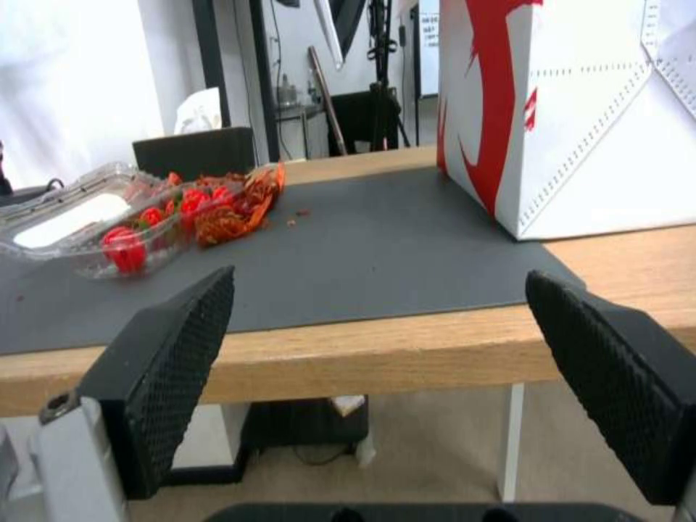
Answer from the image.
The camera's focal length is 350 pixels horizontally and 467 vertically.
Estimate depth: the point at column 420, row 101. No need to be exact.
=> Roughly 261 centimeters.
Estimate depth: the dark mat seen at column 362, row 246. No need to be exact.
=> Roughly 31 centimeters.
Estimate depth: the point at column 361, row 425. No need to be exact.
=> Roughly 121 centimeters.
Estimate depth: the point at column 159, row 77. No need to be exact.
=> Roughly 85 centimeters.
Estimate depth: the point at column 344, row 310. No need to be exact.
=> Roughly 22 centimeters.
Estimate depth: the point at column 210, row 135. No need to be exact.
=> Roughly 73 centimeters.
